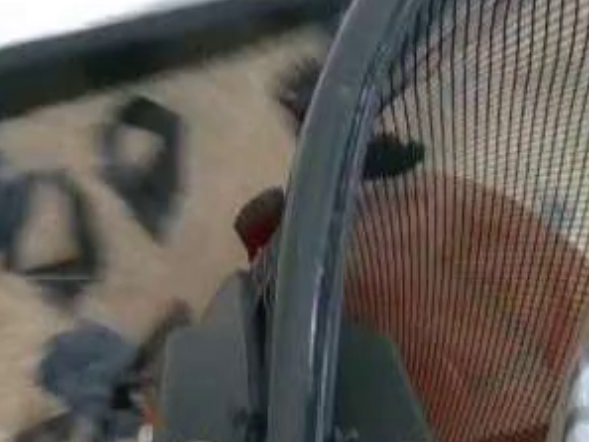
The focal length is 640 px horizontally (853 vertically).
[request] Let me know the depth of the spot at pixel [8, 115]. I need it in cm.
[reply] 38.6
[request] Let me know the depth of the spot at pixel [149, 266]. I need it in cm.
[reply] 40.0
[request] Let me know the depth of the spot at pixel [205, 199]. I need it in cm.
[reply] 42.7
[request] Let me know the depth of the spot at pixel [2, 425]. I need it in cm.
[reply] 34.3
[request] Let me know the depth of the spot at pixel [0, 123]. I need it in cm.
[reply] 38.6
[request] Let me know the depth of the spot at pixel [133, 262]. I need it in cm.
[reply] 39.7
